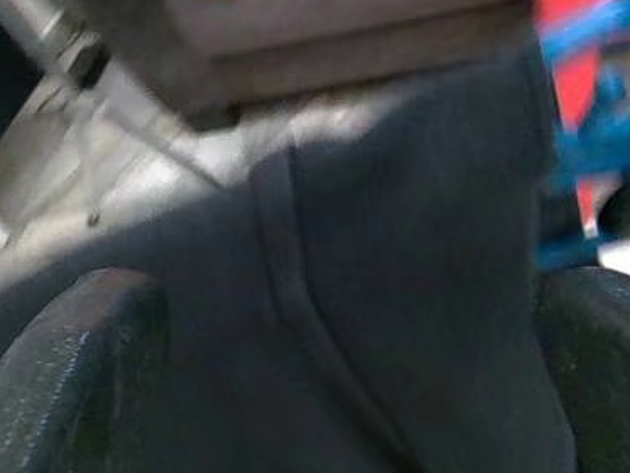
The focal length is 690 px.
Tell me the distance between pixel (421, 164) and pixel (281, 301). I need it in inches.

Around 1.5 inches.

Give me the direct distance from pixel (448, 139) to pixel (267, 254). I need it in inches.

Best guess: 1.6 inches.

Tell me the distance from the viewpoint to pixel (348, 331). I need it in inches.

Around 5.3 inches.

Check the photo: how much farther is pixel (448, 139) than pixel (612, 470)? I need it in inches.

It's 1.7 inches deeper.

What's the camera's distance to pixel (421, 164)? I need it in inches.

Its depth is about 4.9 inches.

